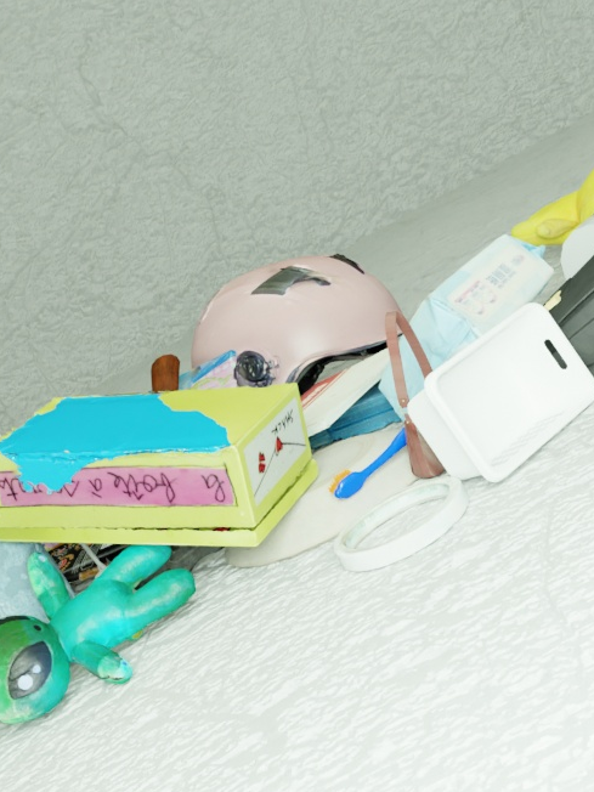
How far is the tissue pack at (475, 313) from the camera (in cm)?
95.5
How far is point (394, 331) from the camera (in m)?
0.772
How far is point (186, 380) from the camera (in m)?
1.081
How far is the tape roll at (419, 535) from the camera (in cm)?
71.8
